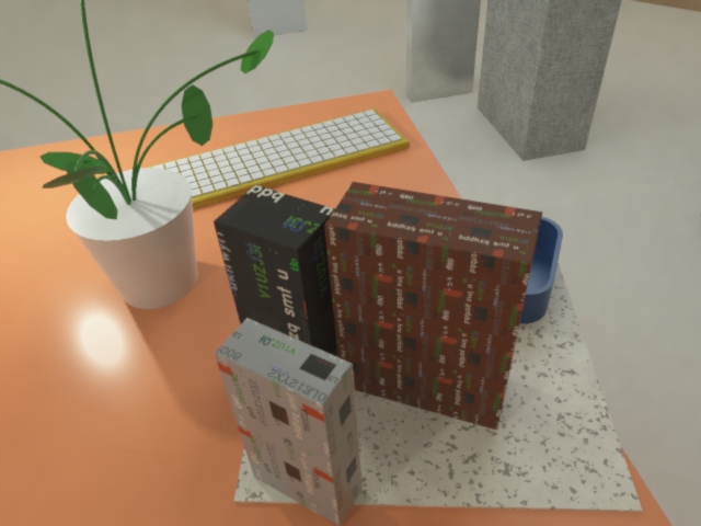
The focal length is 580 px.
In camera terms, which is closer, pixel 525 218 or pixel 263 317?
pixel 525 218

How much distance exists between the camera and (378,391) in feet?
1.87

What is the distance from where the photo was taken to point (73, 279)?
0.73m

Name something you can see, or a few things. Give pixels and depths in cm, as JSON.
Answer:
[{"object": "keyboard", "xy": [287, 156], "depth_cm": 90.0}, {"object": "box", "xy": [279, 264], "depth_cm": 49.8}]

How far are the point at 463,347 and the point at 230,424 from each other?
0.24m

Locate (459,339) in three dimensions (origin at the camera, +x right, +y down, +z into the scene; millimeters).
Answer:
(89, 62, 480)

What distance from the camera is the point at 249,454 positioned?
0.49 m

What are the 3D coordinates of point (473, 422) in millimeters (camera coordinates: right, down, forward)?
(115, 149, 547)

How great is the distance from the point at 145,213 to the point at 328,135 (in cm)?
39.7

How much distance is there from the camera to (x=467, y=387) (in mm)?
517

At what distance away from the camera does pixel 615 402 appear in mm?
1320

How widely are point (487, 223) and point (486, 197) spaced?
5.025 ft

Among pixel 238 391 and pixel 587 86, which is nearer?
pixel 238 391

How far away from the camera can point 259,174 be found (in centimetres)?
86.5

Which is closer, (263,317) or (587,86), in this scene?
(263,317)

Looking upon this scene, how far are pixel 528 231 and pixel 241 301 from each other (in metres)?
0.28

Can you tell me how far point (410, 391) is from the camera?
551mm

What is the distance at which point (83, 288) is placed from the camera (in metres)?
0.72
